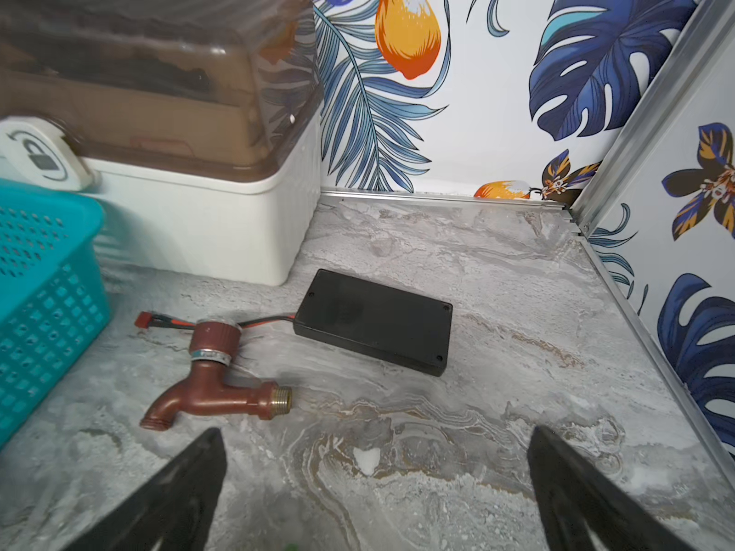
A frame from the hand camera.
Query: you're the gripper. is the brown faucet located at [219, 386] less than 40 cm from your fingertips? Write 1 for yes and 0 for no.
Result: 1
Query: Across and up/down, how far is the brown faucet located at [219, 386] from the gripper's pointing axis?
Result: left by 12.9 cm / down by 10.0 cm
